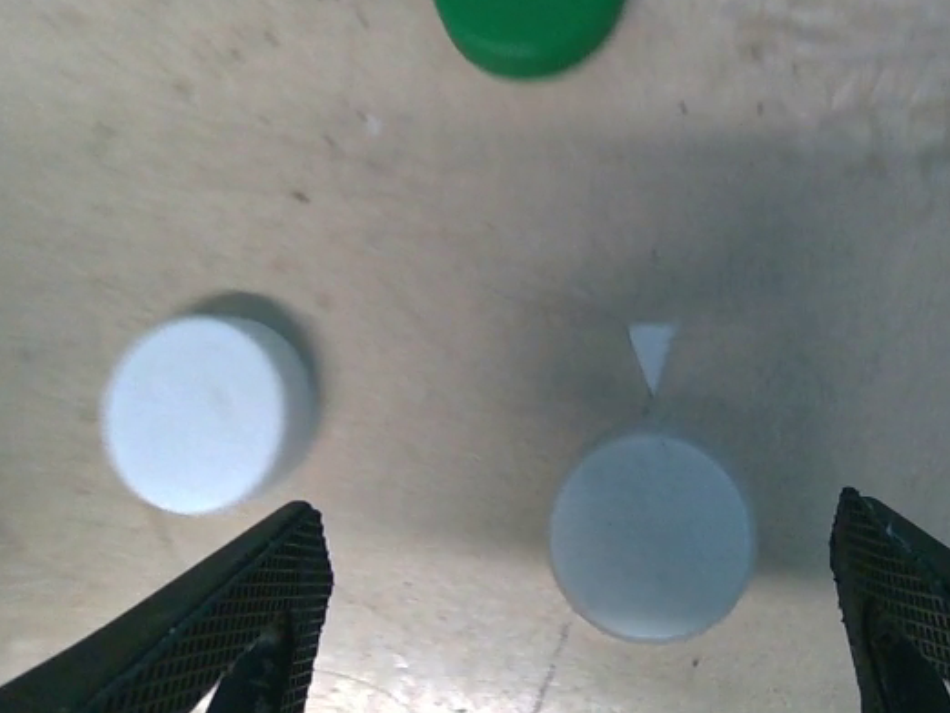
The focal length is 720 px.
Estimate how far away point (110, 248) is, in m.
0.157
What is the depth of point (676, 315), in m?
0.144
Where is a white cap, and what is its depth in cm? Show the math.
Location: (650, 535)
Endpoints: (588, 621), (716, 460)
Apparent size = √((716 - 588)² + (621 - 460)²) = 206 px
Physical size ≈ 3.7 cm
Distance = focal length × physical size / apparent size = 720 × 3.7 / 206 = 12.9 cm
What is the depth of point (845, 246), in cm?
14.2
